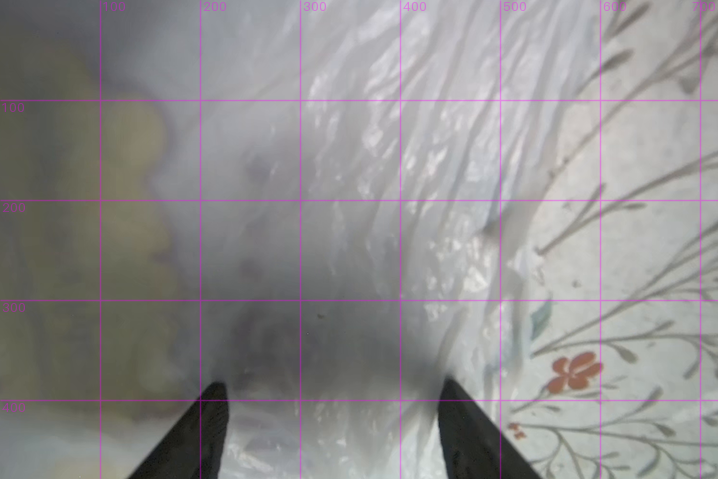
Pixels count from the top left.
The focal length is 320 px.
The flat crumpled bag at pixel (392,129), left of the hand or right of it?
Right.
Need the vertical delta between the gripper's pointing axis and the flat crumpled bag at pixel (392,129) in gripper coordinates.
Up: 7.4 centimetres.
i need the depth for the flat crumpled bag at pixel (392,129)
~6.3 centimetres.
